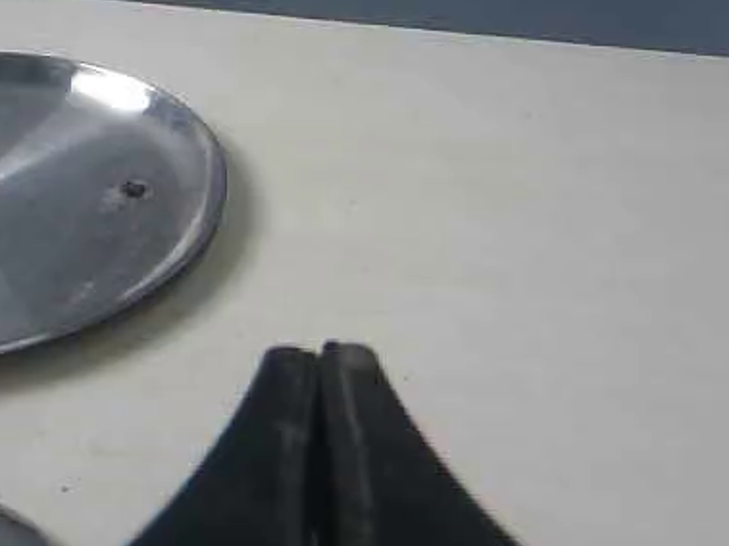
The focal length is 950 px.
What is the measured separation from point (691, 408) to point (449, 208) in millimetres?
153

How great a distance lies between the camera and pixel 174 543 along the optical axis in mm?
76

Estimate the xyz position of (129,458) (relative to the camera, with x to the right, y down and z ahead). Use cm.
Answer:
(-8.3, 6.5, 34.3)

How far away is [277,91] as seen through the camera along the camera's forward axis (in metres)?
0.562

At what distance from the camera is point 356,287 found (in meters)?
0.427

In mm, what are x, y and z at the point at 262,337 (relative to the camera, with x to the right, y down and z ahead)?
(-42, 26, 396)

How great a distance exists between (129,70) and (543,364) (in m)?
0.318

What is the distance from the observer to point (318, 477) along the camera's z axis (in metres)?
0.095

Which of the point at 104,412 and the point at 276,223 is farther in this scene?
the point at 276,223

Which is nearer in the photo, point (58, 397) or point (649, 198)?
point (58, 397)

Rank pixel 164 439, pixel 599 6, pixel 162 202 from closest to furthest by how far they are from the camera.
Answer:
1. pixel 164 439
2. pixel 162 202
3. pixel 599 6

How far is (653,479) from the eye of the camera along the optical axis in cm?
36.0

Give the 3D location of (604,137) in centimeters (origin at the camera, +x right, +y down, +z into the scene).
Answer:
(14.0, -7.9, 55.5)

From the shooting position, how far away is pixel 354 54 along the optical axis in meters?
0.611

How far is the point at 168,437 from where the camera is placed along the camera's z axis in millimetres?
352

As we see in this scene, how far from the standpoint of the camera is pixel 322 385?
0.342ft

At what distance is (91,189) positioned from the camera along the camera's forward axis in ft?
1.508

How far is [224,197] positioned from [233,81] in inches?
5.46

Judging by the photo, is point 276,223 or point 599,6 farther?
point 599,6

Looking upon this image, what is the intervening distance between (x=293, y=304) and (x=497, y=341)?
8.8 cm

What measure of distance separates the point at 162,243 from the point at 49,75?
6.64 inches

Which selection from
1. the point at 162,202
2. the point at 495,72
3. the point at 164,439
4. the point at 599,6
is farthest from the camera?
the point at 599,6

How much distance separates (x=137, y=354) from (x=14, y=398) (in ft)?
0.160
